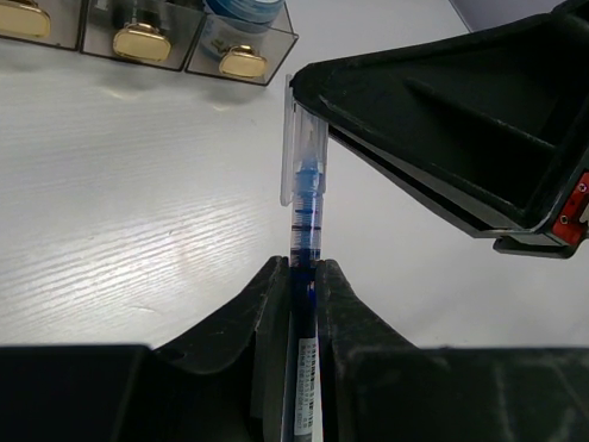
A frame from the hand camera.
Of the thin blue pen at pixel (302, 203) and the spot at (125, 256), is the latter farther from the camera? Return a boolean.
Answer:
true
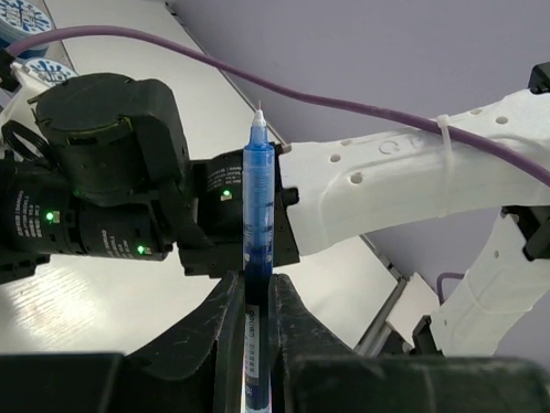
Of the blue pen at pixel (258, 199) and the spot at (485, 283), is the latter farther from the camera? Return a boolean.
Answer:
true
